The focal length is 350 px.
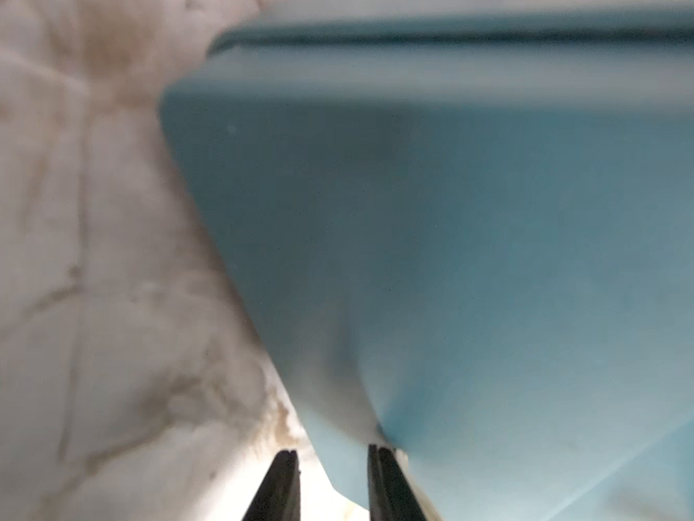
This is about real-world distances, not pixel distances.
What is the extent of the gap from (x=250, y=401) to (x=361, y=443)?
0.035 metres

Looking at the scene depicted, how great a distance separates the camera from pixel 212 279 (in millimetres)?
71

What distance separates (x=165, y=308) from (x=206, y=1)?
0.162ft

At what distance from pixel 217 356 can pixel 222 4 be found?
0.065 metres

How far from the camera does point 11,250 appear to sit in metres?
0.042

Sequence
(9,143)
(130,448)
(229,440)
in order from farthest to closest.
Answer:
(229,440), (130,448), (9,143)

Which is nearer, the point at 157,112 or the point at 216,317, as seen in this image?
the point at 157,112

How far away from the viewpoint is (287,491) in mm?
77

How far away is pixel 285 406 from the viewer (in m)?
0.114

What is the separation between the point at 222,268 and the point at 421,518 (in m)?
0.062

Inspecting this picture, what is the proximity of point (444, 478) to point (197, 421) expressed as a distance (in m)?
0.066

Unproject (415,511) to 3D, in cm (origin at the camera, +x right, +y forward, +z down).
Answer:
(1.4, 7.0, 4.7)

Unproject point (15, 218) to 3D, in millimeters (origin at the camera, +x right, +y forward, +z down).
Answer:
(-41, 42, -5)

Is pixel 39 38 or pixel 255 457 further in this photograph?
pixel 255 457

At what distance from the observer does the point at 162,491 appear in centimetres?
7.1

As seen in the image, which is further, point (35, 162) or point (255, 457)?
point (255, 457)

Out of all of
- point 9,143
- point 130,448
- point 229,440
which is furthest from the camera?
point 229,440

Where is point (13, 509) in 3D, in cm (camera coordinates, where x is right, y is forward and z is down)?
(-4.8, 4.7, 3.3)

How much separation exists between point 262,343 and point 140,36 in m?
0.067

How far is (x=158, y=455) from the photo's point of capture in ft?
0.224

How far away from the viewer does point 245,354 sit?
87 mm

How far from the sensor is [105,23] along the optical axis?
4.6 centimetres

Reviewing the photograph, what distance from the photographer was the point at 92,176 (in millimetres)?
48
